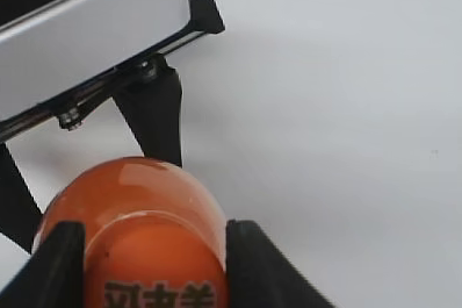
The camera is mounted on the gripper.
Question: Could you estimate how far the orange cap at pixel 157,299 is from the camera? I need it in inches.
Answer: Around 4.3 inches.

